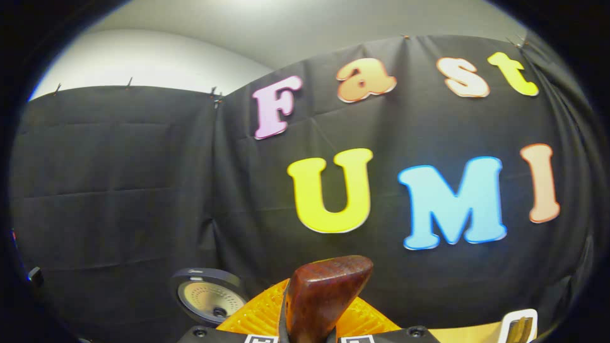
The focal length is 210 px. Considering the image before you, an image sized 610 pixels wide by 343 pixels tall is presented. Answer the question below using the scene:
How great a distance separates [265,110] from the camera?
3.160ft

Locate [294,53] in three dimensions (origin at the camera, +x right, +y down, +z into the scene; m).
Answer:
(-0.135, -1.690, 2.134)

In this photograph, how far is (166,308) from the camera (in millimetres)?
582

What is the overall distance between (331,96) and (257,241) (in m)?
0.803

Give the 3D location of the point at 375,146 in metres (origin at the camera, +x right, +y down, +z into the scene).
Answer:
(0.246, -0.105, 0.686)

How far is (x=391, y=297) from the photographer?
551 millimetres

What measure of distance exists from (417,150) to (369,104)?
0.878ft

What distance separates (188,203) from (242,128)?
52.8cm

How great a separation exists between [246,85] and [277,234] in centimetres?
97.8

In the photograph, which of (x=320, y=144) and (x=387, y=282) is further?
(x=320, y=144)

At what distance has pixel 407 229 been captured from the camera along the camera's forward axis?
22.99 inches

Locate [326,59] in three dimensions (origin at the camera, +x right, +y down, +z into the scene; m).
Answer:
(0.102, -0.635, 0.856)

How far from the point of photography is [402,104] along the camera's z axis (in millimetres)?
654

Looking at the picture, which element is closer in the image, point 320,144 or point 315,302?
point 315,302

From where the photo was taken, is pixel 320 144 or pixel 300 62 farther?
pixel 300 62

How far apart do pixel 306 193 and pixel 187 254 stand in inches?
27.53

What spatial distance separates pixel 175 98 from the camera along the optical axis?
103.2 cm

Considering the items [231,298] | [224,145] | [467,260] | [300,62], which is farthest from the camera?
[224,145]

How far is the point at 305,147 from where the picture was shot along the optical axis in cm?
82.8

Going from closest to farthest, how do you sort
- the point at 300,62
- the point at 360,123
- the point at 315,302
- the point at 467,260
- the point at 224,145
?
the point at 315,302 < the point at 467,260 < the point at 360,123 < the point at 300,62 < the point at 224,145

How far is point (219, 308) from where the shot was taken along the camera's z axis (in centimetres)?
37.3

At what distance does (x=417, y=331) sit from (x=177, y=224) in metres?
1.066

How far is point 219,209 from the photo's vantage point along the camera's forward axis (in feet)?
3.305
